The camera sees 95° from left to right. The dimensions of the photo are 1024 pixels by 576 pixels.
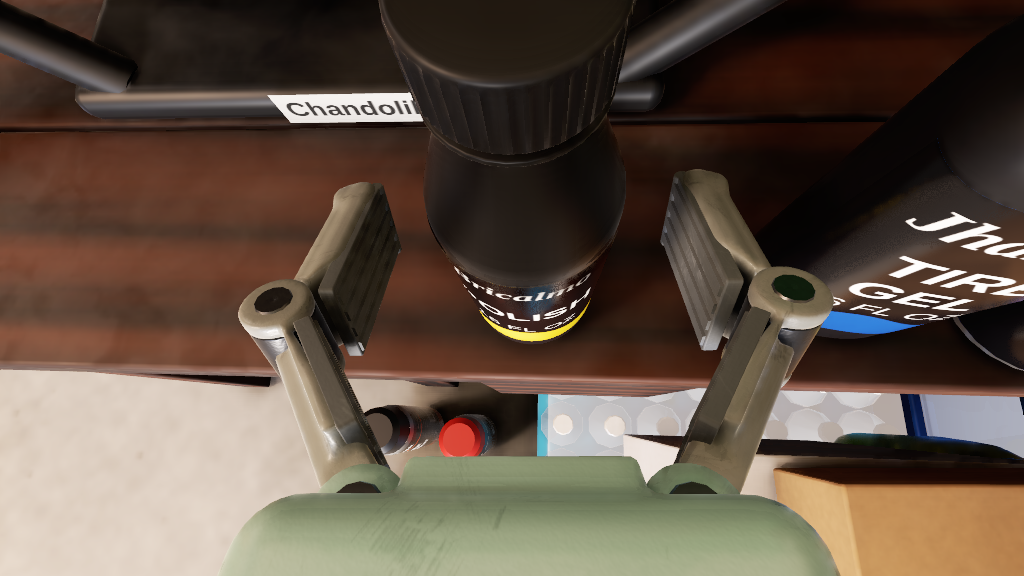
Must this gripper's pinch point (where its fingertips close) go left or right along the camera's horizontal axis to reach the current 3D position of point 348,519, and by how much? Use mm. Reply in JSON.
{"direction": "left", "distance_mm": 23}

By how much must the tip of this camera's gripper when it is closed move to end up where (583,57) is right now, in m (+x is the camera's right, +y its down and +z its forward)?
(0.004, -0.009, -0.079)

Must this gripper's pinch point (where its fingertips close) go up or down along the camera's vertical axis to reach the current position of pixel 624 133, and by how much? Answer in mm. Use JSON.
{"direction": "up", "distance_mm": 58}

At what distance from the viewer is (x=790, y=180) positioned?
0.721ft

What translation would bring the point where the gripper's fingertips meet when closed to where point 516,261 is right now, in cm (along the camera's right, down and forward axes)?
(-0.4, 1.3, -3.4)

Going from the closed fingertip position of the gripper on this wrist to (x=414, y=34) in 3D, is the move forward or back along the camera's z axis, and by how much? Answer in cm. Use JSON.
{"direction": "back", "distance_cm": 7.7}

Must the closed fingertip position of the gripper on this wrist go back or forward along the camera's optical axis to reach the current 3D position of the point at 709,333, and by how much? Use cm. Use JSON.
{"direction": "back", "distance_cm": 2.6}

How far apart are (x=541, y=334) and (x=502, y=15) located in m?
0.13

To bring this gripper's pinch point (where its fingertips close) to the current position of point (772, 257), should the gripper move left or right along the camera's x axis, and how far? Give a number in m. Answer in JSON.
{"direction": "right", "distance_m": 0.087}

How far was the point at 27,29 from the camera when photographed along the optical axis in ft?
0.72

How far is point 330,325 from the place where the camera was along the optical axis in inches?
4.56

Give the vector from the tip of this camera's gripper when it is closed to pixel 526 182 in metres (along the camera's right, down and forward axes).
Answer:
(-0.002, 0.000, -0.053)

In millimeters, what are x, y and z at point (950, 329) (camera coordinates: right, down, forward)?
(185, 18, 197)

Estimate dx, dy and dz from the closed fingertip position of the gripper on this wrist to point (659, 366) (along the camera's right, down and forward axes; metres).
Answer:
(0.059, 0.052, 0.066)

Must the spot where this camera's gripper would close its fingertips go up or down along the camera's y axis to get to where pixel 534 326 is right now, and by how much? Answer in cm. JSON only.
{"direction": "down", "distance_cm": 3.2}

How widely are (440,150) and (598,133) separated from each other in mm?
29

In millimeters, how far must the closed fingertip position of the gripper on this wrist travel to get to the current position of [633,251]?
96

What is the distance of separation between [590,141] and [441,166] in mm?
29

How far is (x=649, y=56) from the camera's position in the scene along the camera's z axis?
20.7 cm

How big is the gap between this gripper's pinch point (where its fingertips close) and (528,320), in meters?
0.03
